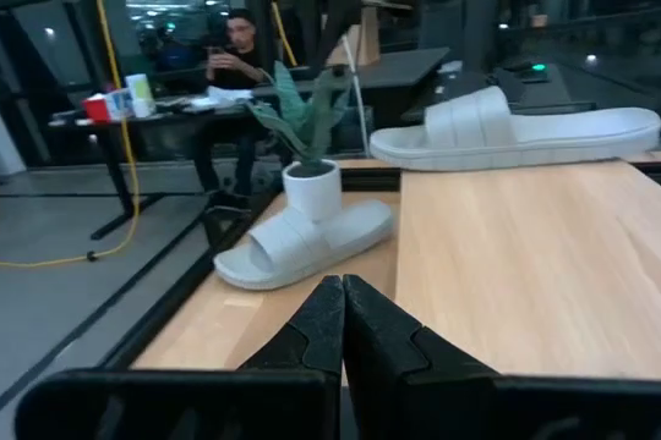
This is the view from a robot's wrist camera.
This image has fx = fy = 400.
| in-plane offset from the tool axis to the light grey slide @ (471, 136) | 0.145 m right, then 0.006 m up |
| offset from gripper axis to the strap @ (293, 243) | 0.028 m left, then 0.140 m down |
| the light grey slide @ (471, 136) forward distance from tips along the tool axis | 0.281 m |
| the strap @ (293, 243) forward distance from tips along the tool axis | 0.368 m |
